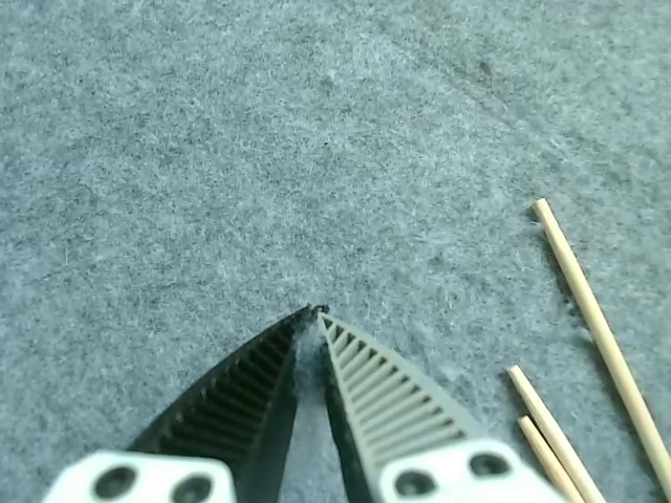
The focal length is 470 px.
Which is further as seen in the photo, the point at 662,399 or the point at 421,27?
the point at 421,27

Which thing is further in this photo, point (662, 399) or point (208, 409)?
point (662, 399)

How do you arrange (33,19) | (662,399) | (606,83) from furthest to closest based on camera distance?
(33,19), (606,83), (662,399)

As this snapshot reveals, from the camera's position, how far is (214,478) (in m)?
0.073

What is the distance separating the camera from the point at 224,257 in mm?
177

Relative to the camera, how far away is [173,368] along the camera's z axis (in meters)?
0.170

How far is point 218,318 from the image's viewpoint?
0.567 ft

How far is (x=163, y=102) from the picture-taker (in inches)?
7.59

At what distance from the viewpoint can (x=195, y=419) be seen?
0.297 ft

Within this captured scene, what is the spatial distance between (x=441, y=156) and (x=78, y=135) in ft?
0.476

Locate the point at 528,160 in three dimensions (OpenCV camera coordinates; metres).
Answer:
(0.072, -0.034, 0.178)

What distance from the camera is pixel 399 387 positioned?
0.100m

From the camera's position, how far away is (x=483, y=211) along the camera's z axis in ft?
0.573

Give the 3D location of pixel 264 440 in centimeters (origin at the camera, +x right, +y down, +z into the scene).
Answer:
(-1.3, 3.6, 8.9)

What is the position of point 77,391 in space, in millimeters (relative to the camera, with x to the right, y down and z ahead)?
(-93, 50, 170)

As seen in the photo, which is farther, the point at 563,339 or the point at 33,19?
the point at 33,19

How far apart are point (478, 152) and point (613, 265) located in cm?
6.2

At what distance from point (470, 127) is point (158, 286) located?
13.2 cm

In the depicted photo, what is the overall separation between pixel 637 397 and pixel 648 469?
0.024 m

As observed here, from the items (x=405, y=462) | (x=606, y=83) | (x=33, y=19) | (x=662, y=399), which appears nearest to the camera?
(x=405, y=462)

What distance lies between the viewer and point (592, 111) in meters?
0.180

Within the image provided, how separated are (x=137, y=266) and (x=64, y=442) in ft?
0.216

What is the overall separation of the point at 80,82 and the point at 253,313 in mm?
123
